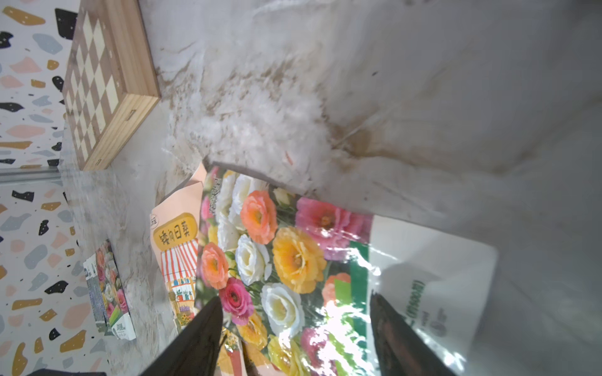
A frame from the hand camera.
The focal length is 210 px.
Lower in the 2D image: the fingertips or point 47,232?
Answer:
the fingertips
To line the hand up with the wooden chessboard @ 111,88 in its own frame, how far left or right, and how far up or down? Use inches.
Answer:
left 6.9 / up 3.0
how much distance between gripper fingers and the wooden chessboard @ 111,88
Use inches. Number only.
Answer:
9.6
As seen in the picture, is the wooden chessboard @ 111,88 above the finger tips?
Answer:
yes
